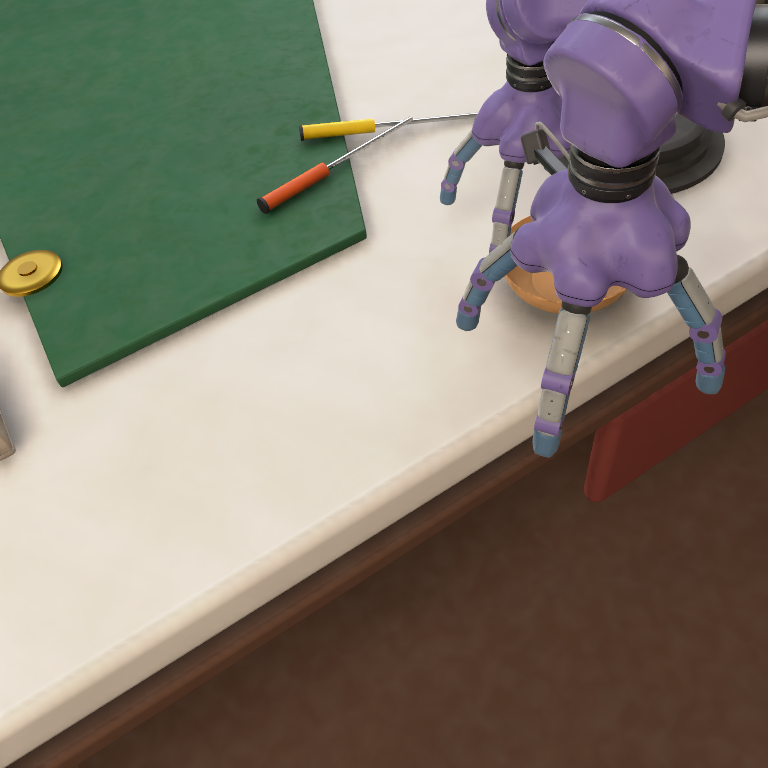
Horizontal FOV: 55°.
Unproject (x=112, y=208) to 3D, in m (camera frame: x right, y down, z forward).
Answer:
(-0.432, -0.279, 1.167)

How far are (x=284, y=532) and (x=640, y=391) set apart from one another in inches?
19.82

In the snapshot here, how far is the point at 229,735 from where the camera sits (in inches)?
53.41

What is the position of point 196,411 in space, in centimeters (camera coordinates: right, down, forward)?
(-23.4, 3.4, 91.6)

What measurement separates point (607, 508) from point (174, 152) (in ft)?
3.637

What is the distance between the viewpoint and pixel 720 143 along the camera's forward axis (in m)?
1.127

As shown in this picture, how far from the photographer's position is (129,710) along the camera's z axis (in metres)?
0.775

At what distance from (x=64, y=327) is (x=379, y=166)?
0.548m

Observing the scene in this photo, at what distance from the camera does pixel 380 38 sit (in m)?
1.470

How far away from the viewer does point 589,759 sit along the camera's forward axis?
1.271 m

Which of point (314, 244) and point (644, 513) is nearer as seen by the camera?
point (314, 244)

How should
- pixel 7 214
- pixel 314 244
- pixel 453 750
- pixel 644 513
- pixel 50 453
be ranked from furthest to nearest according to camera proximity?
pixel 644 513, pixel 453 750, pixel 7 214, pixel 314 244, pixel 50 453

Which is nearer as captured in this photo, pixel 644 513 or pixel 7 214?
pixel 7 214

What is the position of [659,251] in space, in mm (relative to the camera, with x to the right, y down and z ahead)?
(194, -93, 517)

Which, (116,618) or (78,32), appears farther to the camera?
(78,32)

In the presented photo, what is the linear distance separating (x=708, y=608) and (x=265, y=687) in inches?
34.00

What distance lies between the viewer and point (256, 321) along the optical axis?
3.295ft

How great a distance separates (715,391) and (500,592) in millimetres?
942

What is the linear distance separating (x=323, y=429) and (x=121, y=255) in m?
0.454

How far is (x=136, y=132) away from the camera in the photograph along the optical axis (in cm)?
130.3

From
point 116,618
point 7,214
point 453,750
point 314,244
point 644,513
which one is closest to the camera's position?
point 116,618

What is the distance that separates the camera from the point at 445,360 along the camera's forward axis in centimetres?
92.6

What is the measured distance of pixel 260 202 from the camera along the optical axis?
3.633 ft
